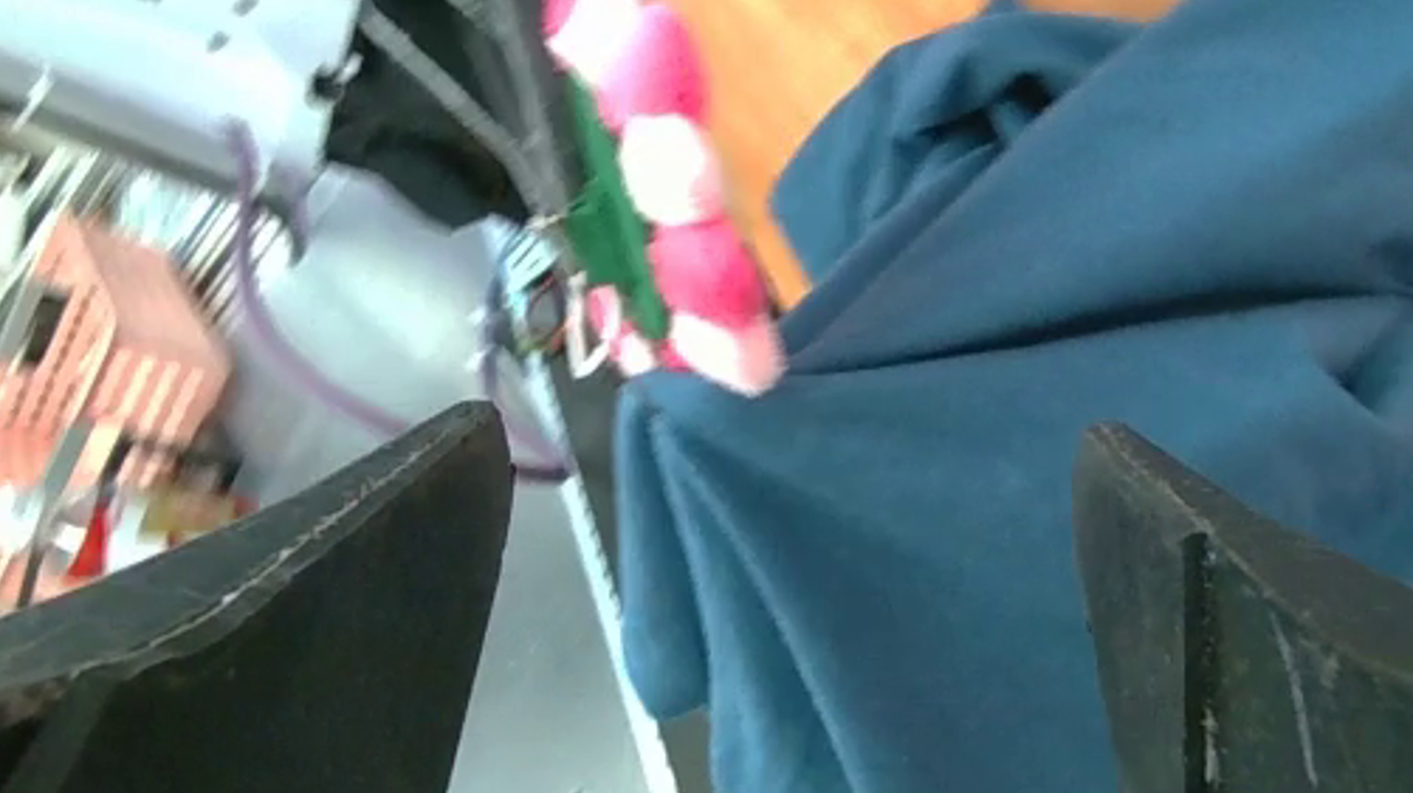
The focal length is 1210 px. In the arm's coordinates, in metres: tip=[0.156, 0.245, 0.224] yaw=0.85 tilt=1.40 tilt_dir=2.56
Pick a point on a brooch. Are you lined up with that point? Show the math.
Brooch: at (661, 210)
Where the gripper would land, going straight down: (1027, 527)
Offset right in the picture ~ -0.005 m
Offset up in the picture ~ 0.026 m
Picture right, in the arm's axes = (cos(yaw), sin(yaw)) = (cos(0.85), sin(0.85)) = (0.660, 0.751)
Picture up, in the arm's axes = (-sin(yaw), cos(yaw)) = (-0.751, 0.660)
Move = offset right * picture right + offset up * picture up = -0.005 * (0.660, 0.751) + 0.026 * (-0.751, 0.660) = (-0.023, 0.013) m
Goal = tip + move = (0.156, 0.245) + (-0.023, 0.013) = (0.133, 0.258) m
Length of the move = sqrt((-0.023)**2 + 0.013**2) = 0.026 m
Lined up (within 0.02 m)? 0.026 >= 0.02, so no
